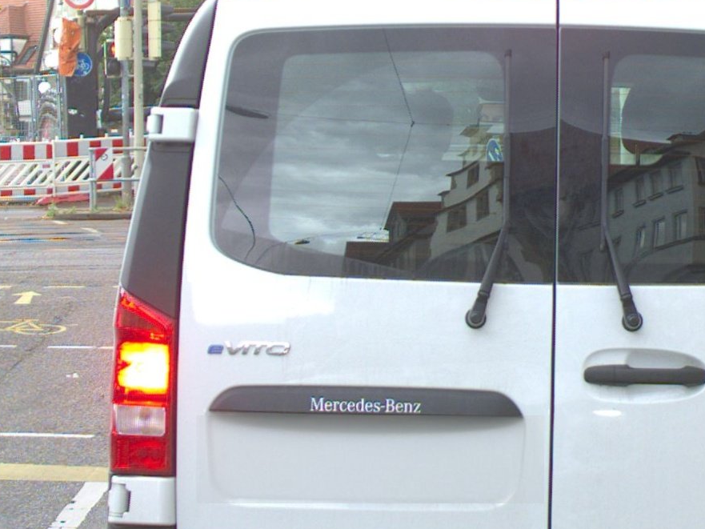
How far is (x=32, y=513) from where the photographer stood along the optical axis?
36.7 feet

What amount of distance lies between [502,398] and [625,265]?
1.19ft

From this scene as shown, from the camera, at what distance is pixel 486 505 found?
5.46 m

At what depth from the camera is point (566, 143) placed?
17.6 feet

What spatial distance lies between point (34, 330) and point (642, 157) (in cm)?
1434

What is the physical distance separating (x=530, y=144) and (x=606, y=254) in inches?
10.7

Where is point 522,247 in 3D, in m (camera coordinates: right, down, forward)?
(0.34, -0.03, 5.42)

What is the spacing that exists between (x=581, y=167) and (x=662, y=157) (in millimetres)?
175

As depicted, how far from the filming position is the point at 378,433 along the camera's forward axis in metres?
5.43

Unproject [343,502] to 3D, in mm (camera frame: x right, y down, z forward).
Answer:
(-17, 469, 5446)

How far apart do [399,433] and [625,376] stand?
461mm

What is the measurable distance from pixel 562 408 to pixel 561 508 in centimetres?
20

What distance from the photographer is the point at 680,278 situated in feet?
18.0

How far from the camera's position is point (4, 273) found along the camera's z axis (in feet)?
87.1

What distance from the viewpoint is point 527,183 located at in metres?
5.43

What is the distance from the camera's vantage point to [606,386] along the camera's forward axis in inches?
213

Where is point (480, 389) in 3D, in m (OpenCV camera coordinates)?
(0.26, 0.25, 5.47)

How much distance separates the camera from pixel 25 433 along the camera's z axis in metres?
13.7
